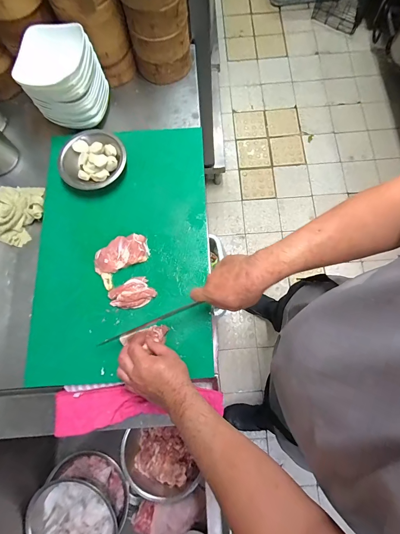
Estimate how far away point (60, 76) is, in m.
0.57
